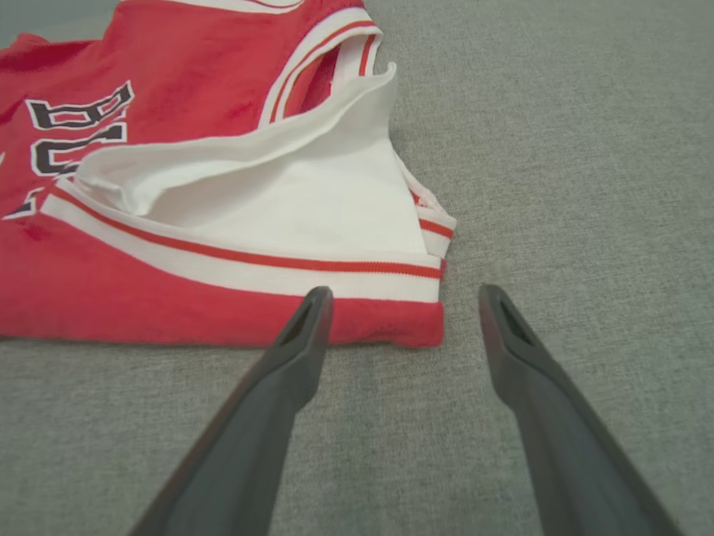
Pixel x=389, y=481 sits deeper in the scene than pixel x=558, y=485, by 5.2 cm.
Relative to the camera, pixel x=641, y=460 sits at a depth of 10.5 cm.
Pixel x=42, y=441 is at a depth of 13.2 cm.
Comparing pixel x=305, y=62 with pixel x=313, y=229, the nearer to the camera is pixel x=313, y=229.
